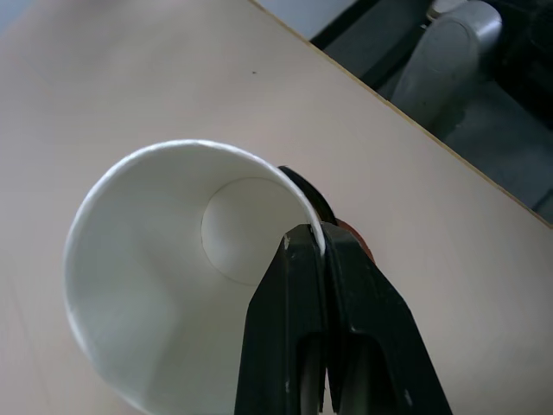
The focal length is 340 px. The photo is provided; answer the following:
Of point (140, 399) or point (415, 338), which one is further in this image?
point (140, 399)

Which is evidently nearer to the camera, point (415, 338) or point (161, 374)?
point (415, 338)

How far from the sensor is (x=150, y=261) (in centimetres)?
11.4

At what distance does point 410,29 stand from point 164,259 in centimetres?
106.8

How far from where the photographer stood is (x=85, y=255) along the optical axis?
0.085 meters

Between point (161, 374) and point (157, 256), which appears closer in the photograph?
point (161, 374)

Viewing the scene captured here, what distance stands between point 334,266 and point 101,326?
2.47 inches

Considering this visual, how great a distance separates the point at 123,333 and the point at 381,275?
0.070 metres

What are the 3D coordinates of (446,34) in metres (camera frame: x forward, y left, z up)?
(0.436, -0.220, 0.227)

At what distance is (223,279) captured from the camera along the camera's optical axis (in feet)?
0.492

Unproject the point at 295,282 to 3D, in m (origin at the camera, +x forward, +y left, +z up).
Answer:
(0.066, -0.004, -0.014)

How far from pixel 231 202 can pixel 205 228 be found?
0.053ft

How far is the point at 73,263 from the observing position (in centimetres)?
8.2

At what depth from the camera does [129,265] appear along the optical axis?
102mm

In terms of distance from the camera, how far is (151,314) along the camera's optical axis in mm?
104

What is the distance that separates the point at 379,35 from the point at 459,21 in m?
0.619

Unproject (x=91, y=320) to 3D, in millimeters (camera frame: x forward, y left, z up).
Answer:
(85, 47, -28)

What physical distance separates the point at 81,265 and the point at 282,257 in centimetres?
5.1

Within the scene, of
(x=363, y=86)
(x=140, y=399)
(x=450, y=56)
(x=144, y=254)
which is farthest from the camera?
(x=450, y=56)

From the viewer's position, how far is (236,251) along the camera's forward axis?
15.1 cm

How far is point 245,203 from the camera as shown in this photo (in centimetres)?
14.7

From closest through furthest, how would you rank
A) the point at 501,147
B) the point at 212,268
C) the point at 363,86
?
the point at 212,268, the point at 363,86, the point at 501,147

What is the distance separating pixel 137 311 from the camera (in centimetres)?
10.0
